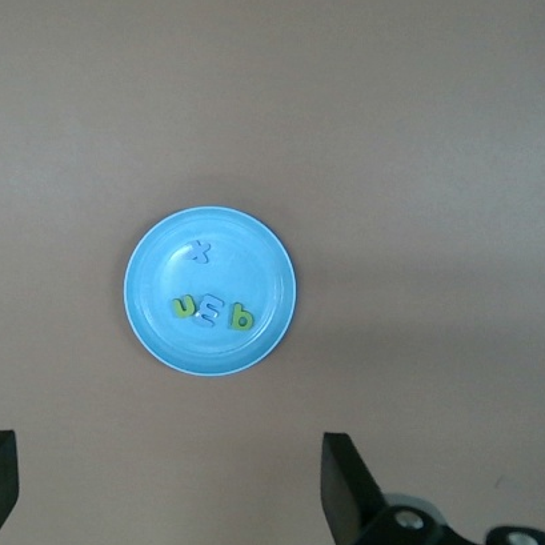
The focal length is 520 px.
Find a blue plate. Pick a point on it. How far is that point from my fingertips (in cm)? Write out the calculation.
Where the fingertips would meet: pixel (169, 462), depth ≈ 16.4 cm
Blue plate: pixel (211, 275), depth ≈ 61.9 cm
Ahead = object depth − fingertip depth = 61.9 − 16.4 = 45.5 cm
Right of the fingertips ≈ 2.2 cm
Down from the fingertips ≈ -5.2 cm
Total distance = √(ahead² + right² + down²) = √(45.5² + 2.2² + (-5.2)²) = 45.8 cm
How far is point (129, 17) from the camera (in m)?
0.597
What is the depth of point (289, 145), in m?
0.610
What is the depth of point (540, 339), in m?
0.631
